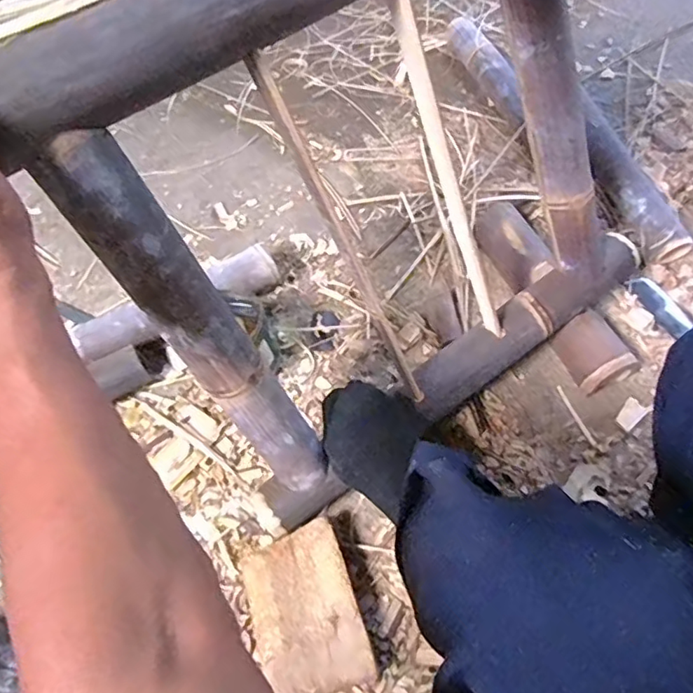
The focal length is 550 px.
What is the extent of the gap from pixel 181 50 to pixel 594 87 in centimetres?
86.4

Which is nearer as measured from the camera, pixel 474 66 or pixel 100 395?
pixel 100 395

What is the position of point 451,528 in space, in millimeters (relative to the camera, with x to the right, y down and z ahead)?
(78, 133, 412)

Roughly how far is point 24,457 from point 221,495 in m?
0.475

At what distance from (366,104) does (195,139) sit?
328 millimetres

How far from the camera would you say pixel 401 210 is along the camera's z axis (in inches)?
34.73

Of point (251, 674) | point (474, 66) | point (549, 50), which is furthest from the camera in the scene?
point (474, 66)

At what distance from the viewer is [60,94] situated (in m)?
0.345

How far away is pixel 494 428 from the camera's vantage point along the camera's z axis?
736 millimetres

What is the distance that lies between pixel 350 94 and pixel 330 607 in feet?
2.826

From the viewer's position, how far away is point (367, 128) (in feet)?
3.247

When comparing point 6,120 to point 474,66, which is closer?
point 6,120

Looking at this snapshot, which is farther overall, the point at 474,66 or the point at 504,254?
the point at 474,66

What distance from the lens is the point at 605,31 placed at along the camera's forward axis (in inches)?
40.40

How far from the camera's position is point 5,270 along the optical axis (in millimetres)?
330

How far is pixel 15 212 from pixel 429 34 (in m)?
0.973

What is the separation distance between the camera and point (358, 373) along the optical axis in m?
0.797

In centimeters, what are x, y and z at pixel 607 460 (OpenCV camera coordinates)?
(33.8, 14.5, 70.3)

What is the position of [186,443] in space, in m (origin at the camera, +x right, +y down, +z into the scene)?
(-0.213, 0.128, 0.768)

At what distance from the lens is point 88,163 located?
37.6cm

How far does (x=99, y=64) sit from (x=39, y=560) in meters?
0.288

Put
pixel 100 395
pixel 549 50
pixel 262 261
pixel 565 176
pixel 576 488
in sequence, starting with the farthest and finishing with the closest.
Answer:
pixel 262 261 > pixel 576 488 > pixel 565 176 > pixel 549 50 > pixel 100 395

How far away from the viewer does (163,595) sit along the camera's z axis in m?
0.259
